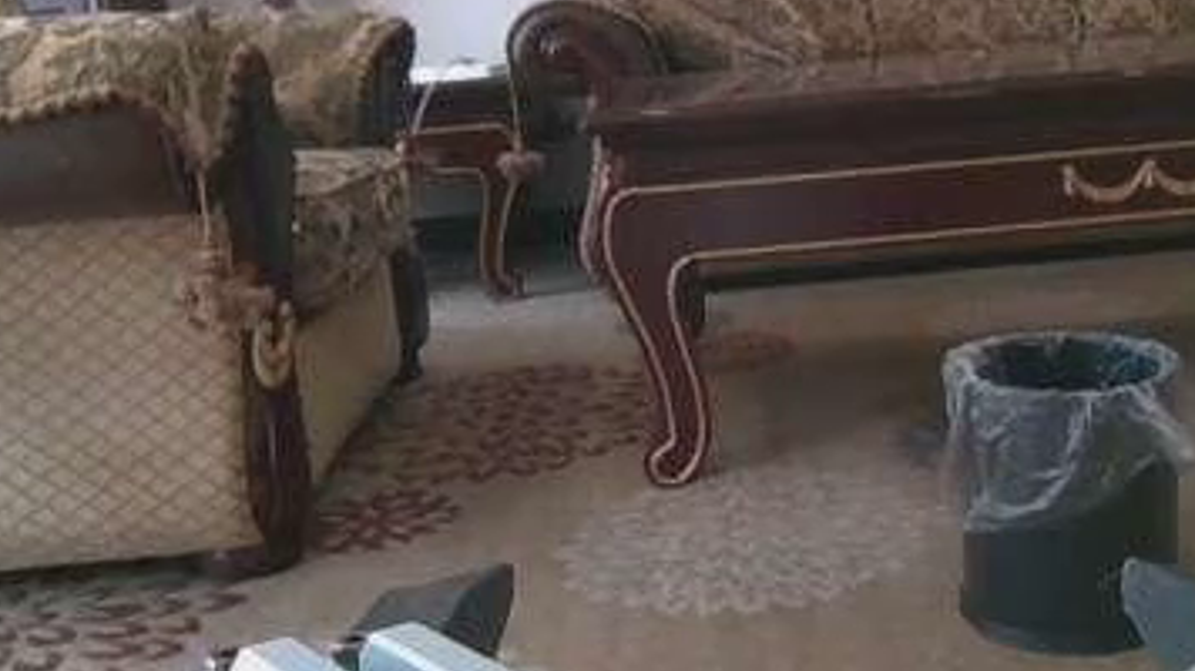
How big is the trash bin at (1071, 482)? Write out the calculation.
True span ≈ 33.7 cm
Edge pixels: (1065, 332), (1079, 654)
Apparent span = √((1079 − 1065)² + (654 − 332)²) = 322 px
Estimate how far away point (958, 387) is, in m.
1.26
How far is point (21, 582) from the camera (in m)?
1.61
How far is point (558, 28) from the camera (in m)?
2.76
